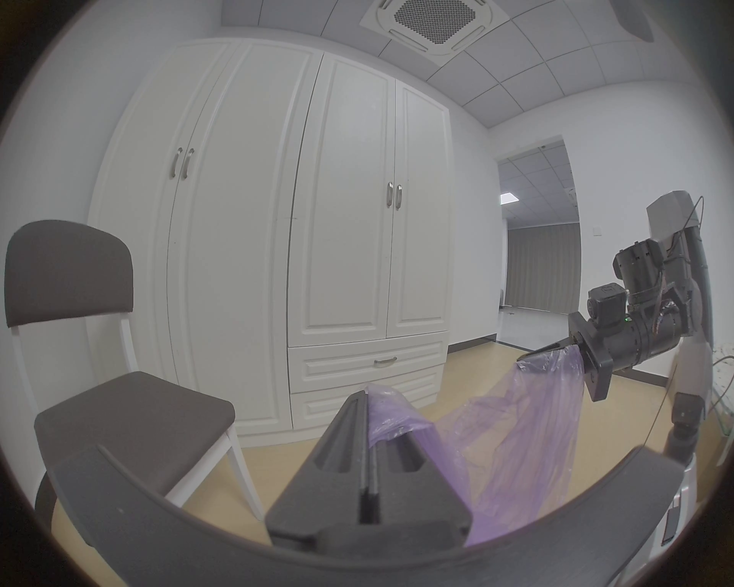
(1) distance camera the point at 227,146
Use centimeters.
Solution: 47.8
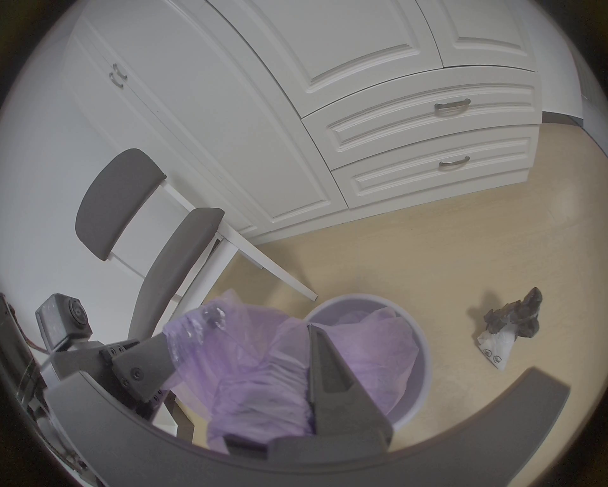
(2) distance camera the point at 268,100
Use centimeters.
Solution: 34.4
